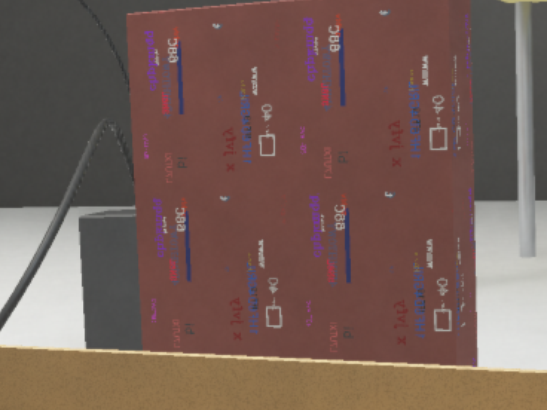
Judging by depth only, is the box at (306, 177) nearer to the viewer than pixel (479, 388)?
Options: No | Yes

No

depth check: pixel (428, 233) beyond pixel (309, 373)?
Options: No | Yes

Yes

What is the distance between the box at (306, 177) and pixel (399, 254), measured point to point?
Options: 0.03m | 0.07m

0.07m

Range to pixel (467, 39)?
Options: 0.30m | 0.64m

0.64m

Could you check if pixel (440, 314) is closer to the camera than 0.24m?
Options: No | Yes

No

Along the viewing direction, how far away is pixel (399, 254)?
Options: 0.61m | 1.25m

0.61m

what depth is pixel (430, 357) at
Options: 0.61m | 1.24m | 2.55m | 0.30m

0.61m

